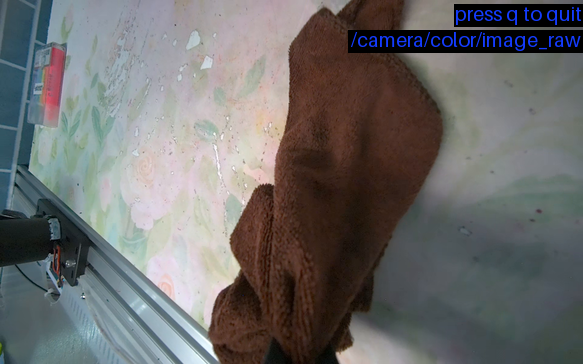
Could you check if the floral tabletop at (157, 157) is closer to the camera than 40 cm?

yes

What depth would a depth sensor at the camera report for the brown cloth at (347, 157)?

12 cm

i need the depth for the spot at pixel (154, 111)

24 cm

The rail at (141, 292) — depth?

24 cm

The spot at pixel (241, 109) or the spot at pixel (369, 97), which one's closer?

the spot at pixel (369, 97)

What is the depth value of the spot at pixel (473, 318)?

10 cm

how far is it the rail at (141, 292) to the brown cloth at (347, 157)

28 cm

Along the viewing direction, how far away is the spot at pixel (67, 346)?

32 cm

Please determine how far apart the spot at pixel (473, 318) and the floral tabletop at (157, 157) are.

29 cm

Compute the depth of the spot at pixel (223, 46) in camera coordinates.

19 cm

